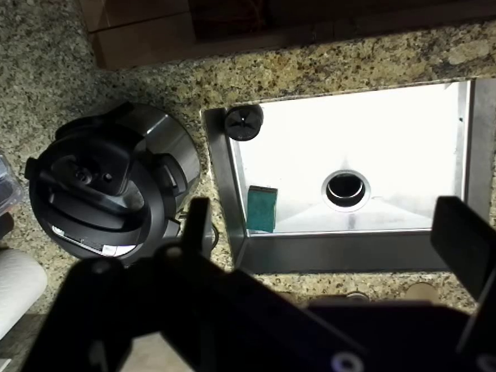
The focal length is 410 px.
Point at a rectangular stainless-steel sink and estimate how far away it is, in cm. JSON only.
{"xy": [484, 138], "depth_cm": 78.5}
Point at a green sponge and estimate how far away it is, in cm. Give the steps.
Pixel: (262, 209)
Edges: (260, 230), (263, 187)
Size in pixels = sqrt((263 - 260)^2 + (230 - 187)^2) = 43 px
Real size ≈ 11.3 cm
Depth = focal length * real size / size in pixels = 410 * 11.3 / 43 = 107.7 cm
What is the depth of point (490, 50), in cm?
66.7
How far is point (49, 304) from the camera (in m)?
1.087
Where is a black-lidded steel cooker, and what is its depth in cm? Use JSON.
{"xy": [111, 189], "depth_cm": 59.7}
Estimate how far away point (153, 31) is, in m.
0.752
